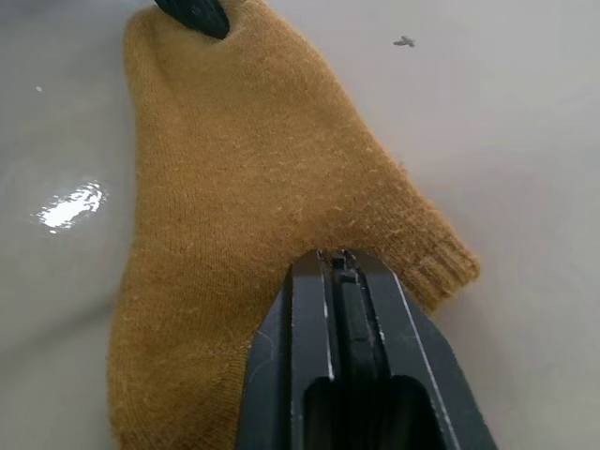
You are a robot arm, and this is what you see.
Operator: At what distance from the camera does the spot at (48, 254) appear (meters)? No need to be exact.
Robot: 0.11
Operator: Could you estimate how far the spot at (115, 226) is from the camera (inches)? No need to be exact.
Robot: 4
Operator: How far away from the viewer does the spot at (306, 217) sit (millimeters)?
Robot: 103
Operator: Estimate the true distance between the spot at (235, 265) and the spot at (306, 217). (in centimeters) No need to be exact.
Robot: 2
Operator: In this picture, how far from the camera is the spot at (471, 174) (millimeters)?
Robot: 117
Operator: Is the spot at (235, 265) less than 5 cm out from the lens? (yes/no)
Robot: No
